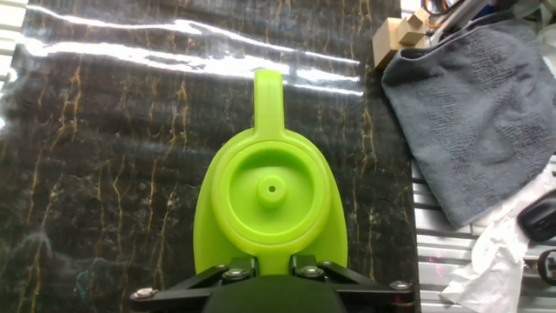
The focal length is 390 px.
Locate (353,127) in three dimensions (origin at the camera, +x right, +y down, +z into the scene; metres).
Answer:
(0.119, -0.042, 0.647)

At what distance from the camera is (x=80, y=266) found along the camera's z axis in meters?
0.490

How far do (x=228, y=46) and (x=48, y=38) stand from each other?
0.265 meters

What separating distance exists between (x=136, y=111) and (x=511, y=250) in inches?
24.30

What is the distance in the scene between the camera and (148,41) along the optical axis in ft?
2.020

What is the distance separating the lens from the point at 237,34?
65.7 centimetres

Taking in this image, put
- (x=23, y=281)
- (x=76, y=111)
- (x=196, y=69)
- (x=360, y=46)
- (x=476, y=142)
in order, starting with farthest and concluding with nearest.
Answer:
(x=360, y=46)
(x=476, y=142)
(x=196, y=69)
(x=76, y=111)
(x=23, y=281)

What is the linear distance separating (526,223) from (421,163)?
7.54 inches

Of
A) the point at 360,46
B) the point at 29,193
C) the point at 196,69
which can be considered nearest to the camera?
the point at 29,193

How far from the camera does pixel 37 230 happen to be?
49.2cm

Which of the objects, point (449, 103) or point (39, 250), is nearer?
point (39, 250)

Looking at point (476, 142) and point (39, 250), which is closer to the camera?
point (39, 250)

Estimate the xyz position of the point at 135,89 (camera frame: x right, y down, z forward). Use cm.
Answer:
(-21.5, -9.3, 58.4)

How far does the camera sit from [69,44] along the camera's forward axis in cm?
58.4

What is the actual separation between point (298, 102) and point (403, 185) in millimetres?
216

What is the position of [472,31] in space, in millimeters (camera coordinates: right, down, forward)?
(344, -217, 709)

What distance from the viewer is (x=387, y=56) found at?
0.651 metres

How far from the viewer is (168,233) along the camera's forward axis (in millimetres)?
526

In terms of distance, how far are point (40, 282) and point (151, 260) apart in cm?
12.9

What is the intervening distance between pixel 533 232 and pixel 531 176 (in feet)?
0.294

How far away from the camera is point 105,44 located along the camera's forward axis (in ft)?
1.959

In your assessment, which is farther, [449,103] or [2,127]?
[449,103]

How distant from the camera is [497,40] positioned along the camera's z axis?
0.726 meters
